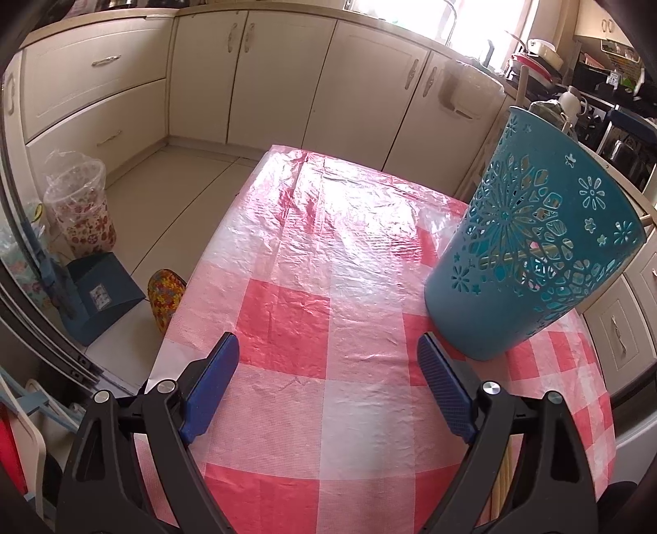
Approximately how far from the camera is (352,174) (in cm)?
29.7

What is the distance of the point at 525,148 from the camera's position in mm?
90

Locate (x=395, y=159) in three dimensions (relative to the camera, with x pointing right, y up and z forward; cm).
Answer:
(29.9, 46.9, 100.9)

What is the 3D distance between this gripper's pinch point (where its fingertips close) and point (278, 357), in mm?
30

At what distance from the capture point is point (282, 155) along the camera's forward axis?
276 millimetres

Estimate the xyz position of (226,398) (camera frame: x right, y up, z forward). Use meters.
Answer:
(-0.050, -0.065, 0.107)

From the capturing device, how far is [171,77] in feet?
2.561

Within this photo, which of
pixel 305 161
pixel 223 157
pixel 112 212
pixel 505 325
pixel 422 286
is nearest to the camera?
pixel 505 325

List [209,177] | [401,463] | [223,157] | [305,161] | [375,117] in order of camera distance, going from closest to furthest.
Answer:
[401,463] → [305,161] → [375,117] → [209,177] → [223,157]

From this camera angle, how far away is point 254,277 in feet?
0.527

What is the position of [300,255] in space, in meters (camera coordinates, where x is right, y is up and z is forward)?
(-0.019, 0.009, 0.186)

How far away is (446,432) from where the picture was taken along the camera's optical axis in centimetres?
12.1

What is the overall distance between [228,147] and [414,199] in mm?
1085

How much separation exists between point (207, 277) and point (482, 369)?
0.695ft

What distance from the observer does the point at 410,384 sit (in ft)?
0.462

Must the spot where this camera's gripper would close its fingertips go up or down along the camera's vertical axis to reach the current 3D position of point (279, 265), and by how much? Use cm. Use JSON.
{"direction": "up", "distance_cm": 3.6}

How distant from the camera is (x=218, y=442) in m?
0.090

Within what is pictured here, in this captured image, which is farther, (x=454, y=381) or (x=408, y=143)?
(x=408, y=143)

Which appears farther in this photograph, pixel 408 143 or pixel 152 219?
pixel 408 143

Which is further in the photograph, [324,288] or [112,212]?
[112,212]

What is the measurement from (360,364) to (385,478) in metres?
0.072

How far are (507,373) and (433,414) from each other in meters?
0.095

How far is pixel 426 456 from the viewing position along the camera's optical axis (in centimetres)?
10.8

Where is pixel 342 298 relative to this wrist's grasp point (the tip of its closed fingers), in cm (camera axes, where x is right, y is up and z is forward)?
(1.1, 1.4, 4.2)

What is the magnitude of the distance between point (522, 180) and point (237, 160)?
1.236m

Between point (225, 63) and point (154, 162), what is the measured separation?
0.577 m

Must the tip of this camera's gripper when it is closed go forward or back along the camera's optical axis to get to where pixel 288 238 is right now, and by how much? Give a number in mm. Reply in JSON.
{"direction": "forward", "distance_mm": 63}
